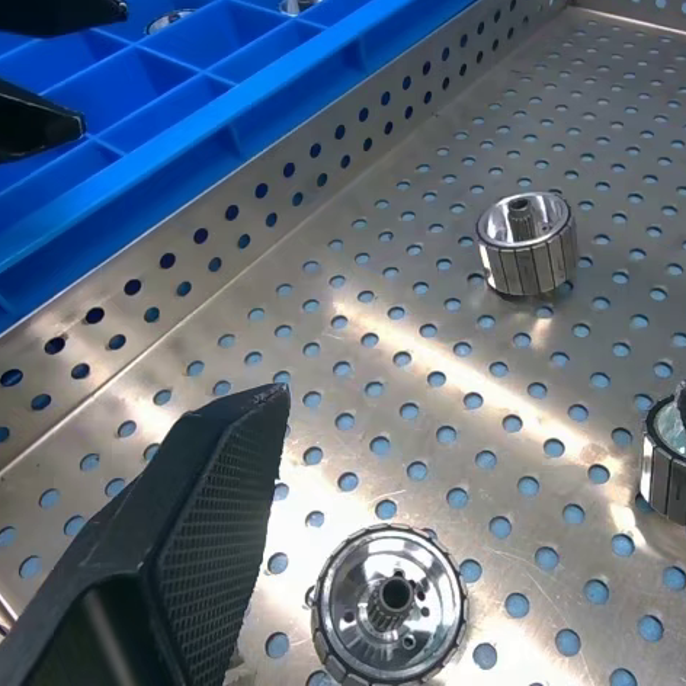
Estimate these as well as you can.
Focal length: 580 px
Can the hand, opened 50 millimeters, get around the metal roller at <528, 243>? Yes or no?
Yes.

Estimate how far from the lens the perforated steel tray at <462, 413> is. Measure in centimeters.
20.2 centimeters.

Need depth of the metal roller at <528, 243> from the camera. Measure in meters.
0.212 meters.

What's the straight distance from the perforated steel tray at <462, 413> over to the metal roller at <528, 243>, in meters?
0.067 meters.

